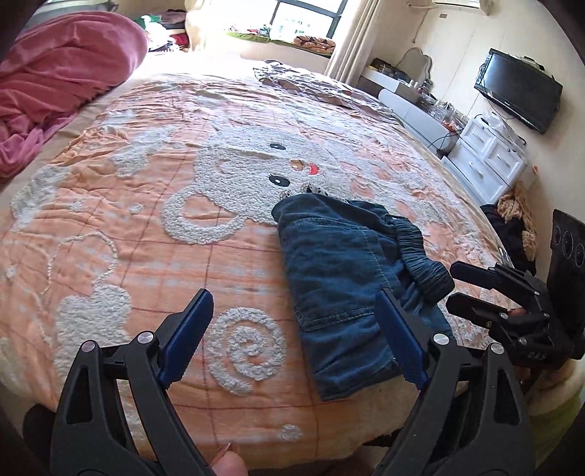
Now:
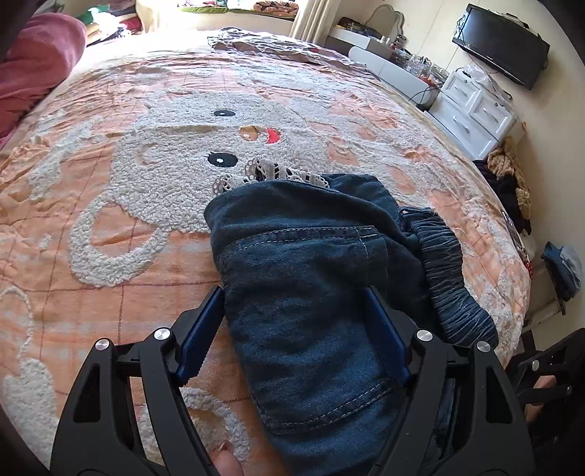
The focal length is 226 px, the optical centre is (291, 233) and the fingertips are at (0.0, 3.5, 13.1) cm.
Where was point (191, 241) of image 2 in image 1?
[260, 227]
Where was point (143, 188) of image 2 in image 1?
[224, 189]
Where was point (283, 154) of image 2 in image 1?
[321, 183]
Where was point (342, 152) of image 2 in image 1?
[362, 187]
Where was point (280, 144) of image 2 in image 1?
[319, 176]
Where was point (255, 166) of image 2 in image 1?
[308, 187]
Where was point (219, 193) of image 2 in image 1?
[283, 198]
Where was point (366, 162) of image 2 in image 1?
[379, 196]
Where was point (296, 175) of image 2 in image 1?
[331, 197]
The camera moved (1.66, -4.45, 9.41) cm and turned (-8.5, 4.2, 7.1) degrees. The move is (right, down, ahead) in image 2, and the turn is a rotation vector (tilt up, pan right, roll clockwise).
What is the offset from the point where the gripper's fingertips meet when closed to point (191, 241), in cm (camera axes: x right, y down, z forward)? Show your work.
In image 1: (260, 227)
Lens distortion: too large to triangulate
Estimated depth ~ 15.3 cm
Right of the camera ~ -7.3 cm
Down from the camera ~ 0.6 cm
Offset = (right, down, depth) - fingertips = (-7.3, 0.6, 15.3) - (0.0, 3.5, 13.1) = (-7.3, -2.9, 2.2) cm
Between the fingers? no
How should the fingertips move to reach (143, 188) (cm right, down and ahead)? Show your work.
In image 1: (224, 189)
Lens distortion: too large to triangulate
Estimated depth ~ 16.7 cm
Right of the camera ~ -13.3 cm
Down from the camera ~ -4.1 cm
Offset = (right, down, depth) - fingertips = (-13.3, -4.1, 16.7) - (0.0, 3.5, 13.1) = (-13.3, -7.6, 3.6) cm
Between the fingers? no
